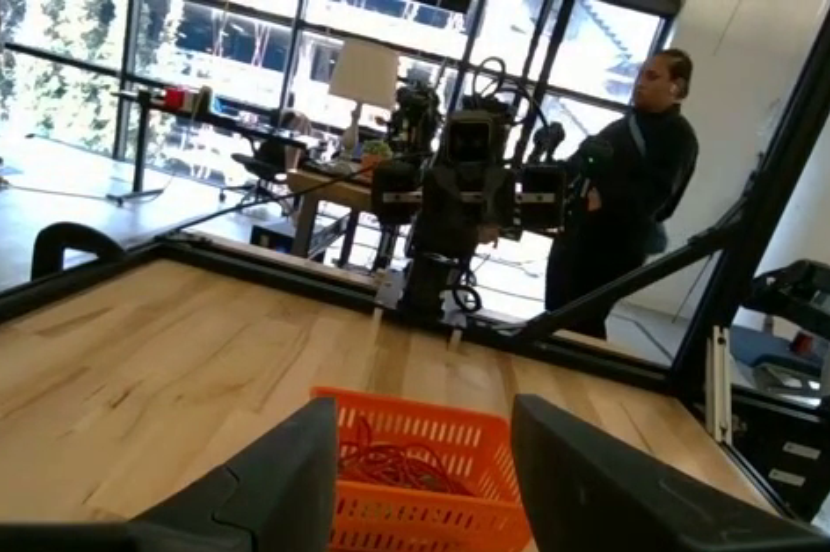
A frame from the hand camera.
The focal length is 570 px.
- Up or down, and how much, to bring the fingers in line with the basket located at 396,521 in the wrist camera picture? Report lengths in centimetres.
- 16.7 cm down
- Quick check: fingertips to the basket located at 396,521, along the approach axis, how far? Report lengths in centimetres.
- Approximately 17.6 cm
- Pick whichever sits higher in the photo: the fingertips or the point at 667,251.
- The point at 667,251
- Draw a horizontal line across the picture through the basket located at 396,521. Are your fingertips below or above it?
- Above
